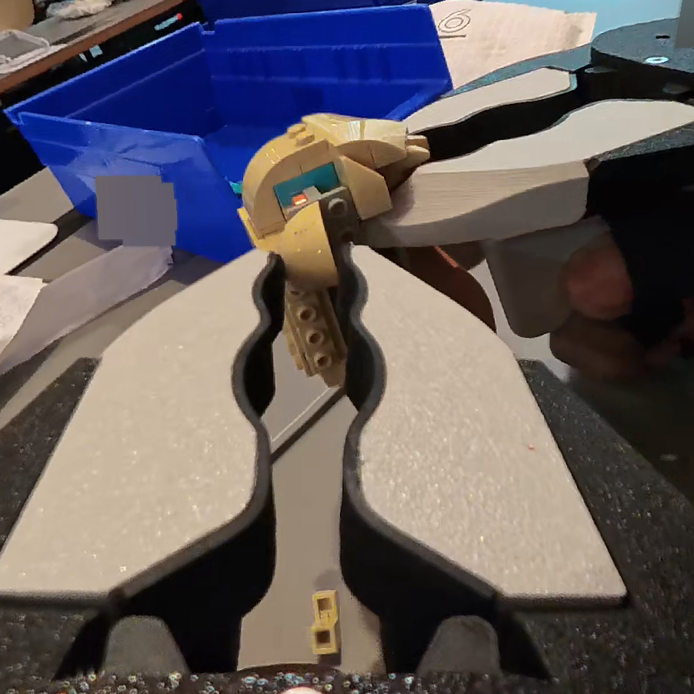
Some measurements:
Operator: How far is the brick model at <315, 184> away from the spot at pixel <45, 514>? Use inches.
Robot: Approx. 4.0 inches
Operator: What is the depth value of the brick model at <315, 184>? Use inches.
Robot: Approx. 5.8 inches
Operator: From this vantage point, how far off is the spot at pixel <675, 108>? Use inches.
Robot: Approx. 6.5 inches
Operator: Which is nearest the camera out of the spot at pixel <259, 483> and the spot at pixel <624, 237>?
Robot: The spot at pixel <259, 483>
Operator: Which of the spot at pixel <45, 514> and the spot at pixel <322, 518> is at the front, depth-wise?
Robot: The spot at pixel <45, 514>
